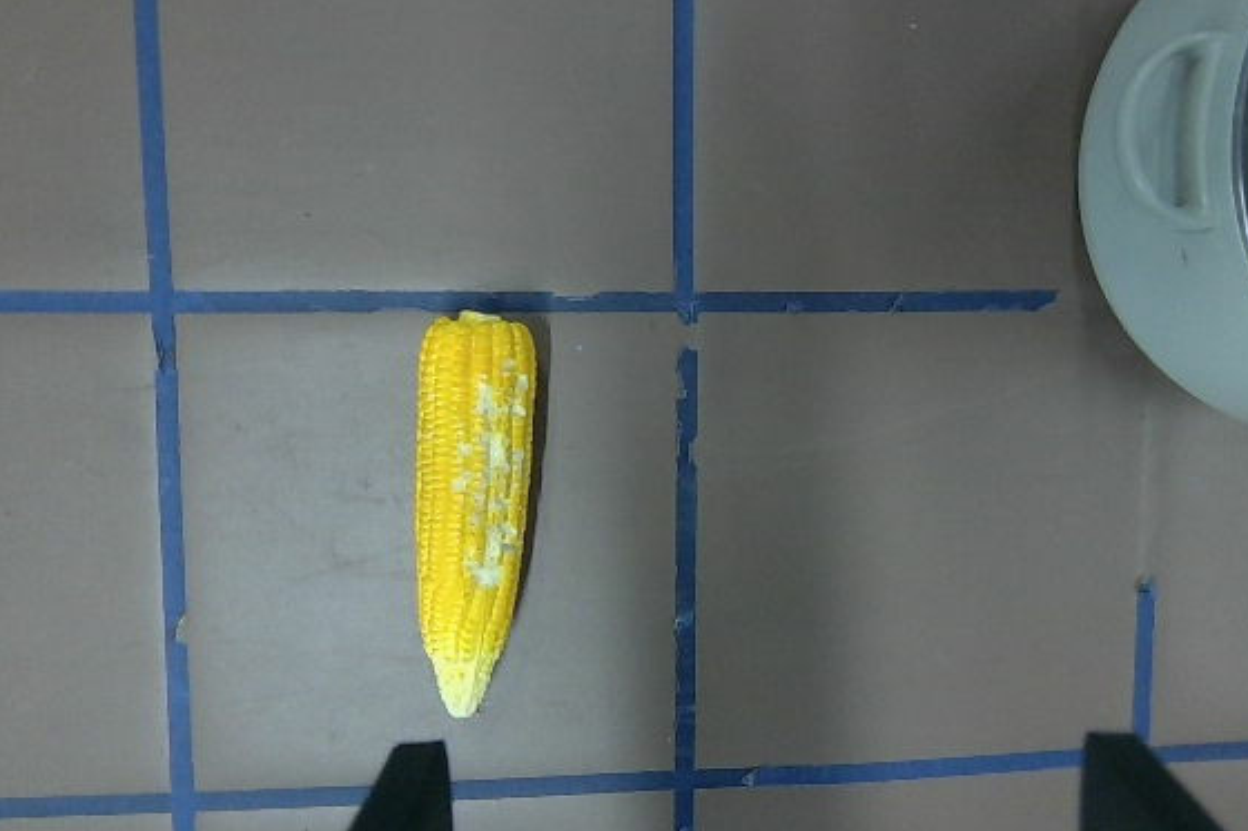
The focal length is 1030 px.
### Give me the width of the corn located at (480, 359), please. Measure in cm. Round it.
about 5 cm

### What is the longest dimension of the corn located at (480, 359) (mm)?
about 189 mm

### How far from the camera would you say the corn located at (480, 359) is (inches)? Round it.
about 18 in

